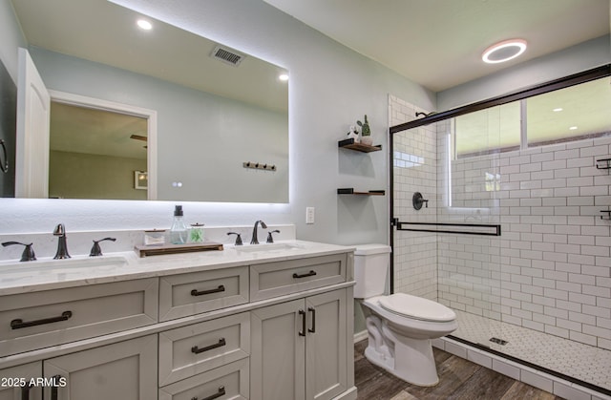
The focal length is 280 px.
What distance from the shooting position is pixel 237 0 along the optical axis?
6.07 ft

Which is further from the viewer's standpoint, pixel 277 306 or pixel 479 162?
pixel 479 162

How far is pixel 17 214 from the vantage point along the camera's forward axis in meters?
1.23

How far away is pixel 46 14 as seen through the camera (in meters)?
1.29

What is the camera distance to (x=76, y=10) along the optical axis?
1350mm

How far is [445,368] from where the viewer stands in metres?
2.02

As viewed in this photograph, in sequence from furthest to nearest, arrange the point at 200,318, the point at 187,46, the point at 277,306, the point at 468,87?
1. the point at 468,87
2. the point at 187,46
3. the point at 277,306
4. the point at 200,318

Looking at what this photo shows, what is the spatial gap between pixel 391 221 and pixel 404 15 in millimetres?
1697

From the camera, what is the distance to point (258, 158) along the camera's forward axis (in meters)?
1.91

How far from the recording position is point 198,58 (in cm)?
169

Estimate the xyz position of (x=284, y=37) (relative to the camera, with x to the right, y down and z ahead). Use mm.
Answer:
(-149, -1181, 2070)

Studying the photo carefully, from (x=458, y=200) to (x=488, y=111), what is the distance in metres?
0.80

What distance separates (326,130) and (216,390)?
1.81 m

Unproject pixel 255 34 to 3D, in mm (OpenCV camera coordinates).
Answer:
(-339, -1119, 1927)

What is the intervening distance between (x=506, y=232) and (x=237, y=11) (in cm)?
295

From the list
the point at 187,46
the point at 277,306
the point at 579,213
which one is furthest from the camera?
the point at 579,213

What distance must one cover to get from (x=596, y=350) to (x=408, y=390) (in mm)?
1631

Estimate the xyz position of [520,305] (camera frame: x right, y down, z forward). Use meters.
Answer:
(1.99, 0.97, 2.63)

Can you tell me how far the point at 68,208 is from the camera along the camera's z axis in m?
1.33

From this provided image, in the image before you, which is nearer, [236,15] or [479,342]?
[236,15]

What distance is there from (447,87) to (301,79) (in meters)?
2.03

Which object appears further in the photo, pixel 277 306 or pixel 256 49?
pixel 256 49

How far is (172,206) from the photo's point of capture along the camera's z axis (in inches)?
62.6
